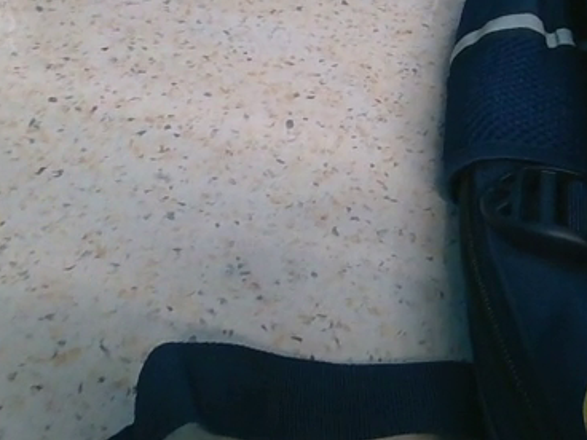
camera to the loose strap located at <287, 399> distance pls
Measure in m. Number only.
0.182
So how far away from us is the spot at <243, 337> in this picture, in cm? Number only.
19.8
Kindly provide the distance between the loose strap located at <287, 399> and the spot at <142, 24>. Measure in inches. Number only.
7.7
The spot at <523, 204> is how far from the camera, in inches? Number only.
7.8
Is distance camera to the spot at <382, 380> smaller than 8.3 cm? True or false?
false
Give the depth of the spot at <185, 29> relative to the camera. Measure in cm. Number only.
29.4
